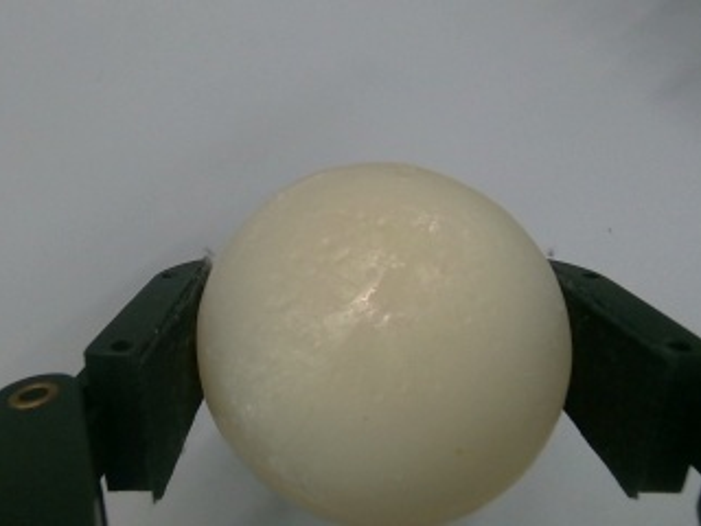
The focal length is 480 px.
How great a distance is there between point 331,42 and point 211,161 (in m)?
0.08

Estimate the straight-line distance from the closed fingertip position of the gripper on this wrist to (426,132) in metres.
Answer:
0.11

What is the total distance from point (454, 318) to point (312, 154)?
13.3 cm

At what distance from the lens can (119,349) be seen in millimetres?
67

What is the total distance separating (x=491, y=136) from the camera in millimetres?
201

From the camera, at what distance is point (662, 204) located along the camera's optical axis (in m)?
0.19

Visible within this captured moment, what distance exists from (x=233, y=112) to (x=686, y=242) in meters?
0.18

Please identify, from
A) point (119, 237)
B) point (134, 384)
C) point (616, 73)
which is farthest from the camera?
point (616, 73)

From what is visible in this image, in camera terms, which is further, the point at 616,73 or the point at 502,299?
the point at 616,73

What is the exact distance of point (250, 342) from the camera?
0.243 feet

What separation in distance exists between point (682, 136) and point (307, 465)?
0.21 metres

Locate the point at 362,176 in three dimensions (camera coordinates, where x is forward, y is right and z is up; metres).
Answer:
(0.085, 0.002, 0.015)

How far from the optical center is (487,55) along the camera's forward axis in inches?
8.73

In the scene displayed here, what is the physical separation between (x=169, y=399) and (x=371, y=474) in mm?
33

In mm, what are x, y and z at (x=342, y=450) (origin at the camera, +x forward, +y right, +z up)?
(69, -1, -27)

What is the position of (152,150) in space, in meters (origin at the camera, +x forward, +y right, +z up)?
(0.189, -0.081, 0.046)

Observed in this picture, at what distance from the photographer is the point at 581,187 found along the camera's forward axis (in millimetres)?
191

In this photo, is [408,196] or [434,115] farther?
[434,115]

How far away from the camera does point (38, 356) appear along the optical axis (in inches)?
5.88

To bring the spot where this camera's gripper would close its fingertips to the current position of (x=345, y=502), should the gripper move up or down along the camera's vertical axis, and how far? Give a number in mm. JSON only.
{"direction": "down", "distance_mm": 28}

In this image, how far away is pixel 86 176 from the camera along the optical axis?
0.18 meters

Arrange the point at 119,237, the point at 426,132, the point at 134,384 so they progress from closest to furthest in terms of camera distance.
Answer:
1. the point at 134,384
2. the point at 119,237
3. the point at 426,132

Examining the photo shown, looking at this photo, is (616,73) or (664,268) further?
(616,73)

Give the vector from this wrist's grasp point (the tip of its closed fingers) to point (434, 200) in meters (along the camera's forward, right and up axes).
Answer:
(-0.032, 0.011, 0.018)

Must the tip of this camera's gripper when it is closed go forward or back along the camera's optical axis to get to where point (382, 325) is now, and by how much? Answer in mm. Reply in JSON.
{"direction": "back", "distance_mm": 42}

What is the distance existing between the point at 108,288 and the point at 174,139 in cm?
6.8

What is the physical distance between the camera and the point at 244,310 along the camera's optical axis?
7.6 cm
